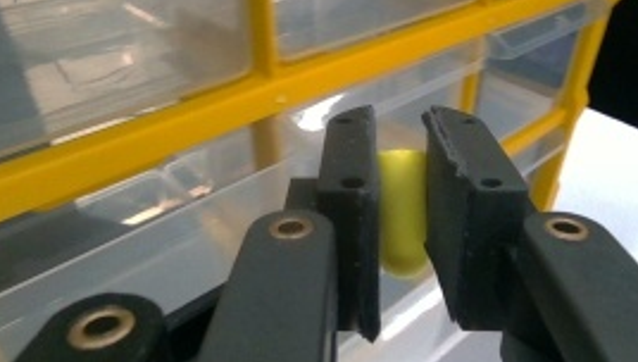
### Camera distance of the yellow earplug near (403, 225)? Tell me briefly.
The yellow earplug near (403, 225) has a depth from the camera of 3.9 in.

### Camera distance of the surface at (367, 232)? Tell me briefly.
The surface at (367, 232) has a depth from the camera of 3.4 in.

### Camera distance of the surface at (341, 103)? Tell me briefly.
The surface at (341, 103) has a depth from the camera of 8.2 in.

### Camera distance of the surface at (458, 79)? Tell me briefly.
The surface at (458, 79) has a depth from the camera of 9.8 in.

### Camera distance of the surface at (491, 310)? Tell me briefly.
The surface at (491, 310) has a depth from the camera of 3.4 in.

